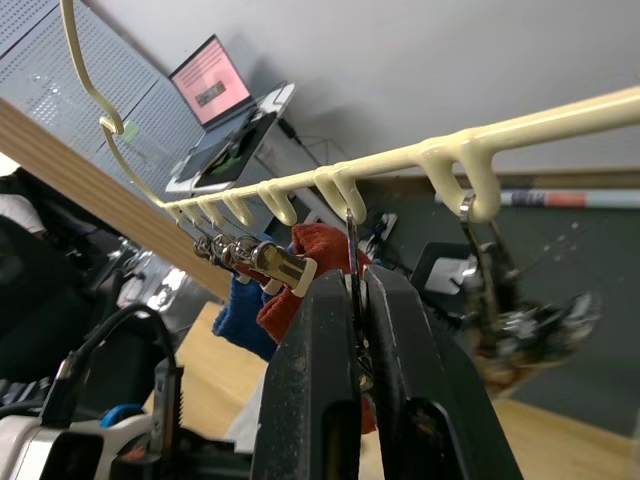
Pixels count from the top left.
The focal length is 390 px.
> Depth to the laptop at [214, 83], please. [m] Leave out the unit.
1.31
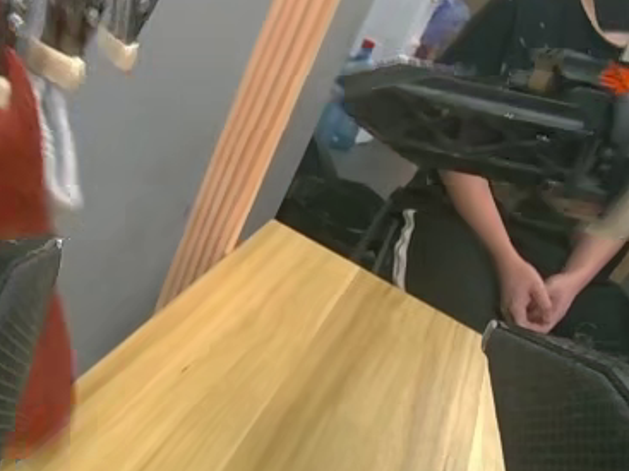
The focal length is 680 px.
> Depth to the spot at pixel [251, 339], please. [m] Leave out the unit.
0.48
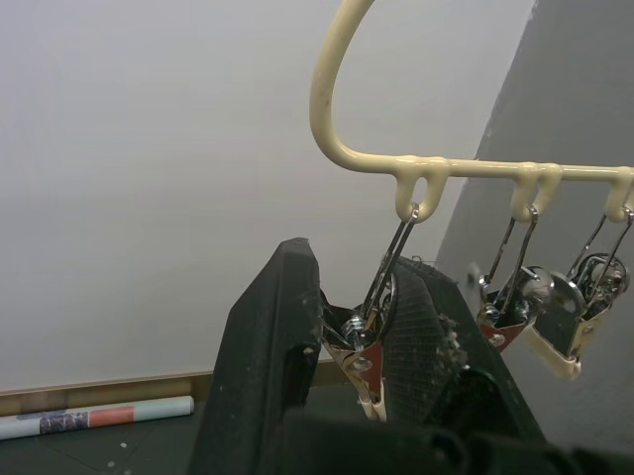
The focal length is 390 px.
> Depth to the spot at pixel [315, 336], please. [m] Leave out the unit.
0.07
